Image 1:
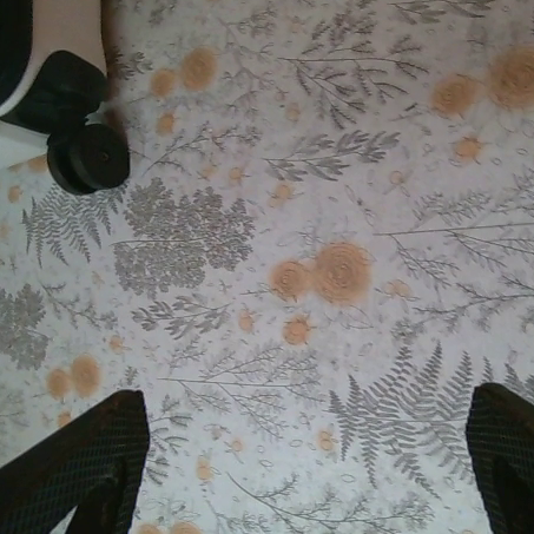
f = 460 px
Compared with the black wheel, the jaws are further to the right in the image.
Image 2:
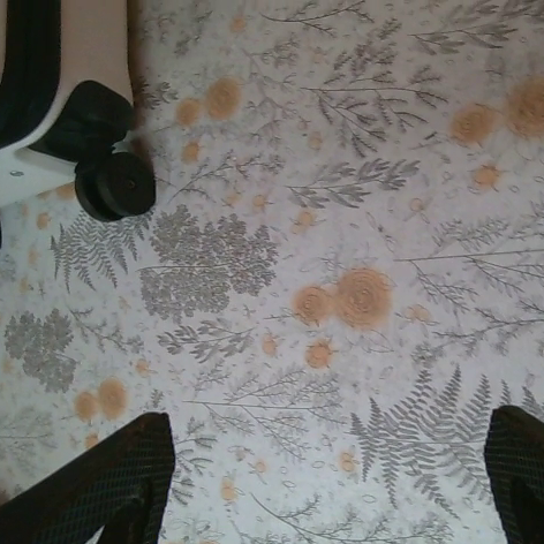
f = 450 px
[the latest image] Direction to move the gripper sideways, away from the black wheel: right.
